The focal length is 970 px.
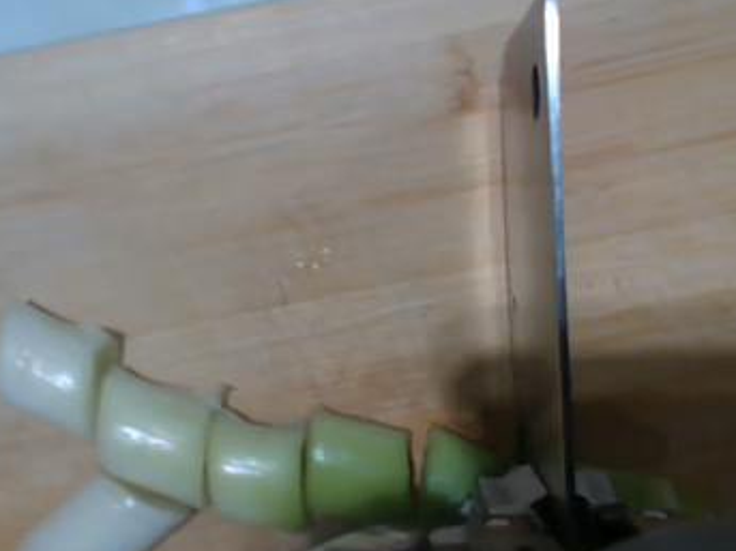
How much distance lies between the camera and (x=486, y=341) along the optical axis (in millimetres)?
256

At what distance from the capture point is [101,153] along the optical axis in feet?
0.83

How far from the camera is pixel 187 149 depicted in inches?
9.93

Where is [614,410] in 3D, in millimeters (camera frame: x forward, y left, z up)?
(257, -65, -36)

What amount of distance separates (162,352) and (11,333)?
0.04m

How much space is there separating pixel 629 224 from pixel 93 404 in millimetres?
148

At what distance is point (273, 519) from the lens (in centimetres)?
24.6

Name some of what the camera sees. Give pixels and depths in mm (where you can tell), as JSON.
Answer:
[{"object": "knife", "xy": [539, 258]}, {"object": "scallions", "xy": [219, 459], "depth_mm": 243}, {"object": "wooden cutting board", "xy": [273, 170], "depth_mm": 253}]

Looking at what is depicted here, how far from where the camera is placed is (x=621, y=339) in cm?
25.6

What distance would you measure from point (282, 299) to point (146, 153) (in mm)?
51

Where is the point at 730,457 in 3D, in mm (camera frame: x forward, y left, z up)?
(258, -96, -48)

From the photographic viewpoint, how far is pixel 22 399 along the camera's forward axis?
0.829ft

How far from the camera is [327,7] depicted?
0.25 meters

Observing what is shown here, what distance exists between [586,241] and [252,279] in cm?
8.9

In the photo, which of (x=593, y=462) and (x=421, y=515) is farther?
(x=593, y=462)

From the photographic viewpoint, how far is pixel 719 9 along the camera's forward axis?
253 millimetres
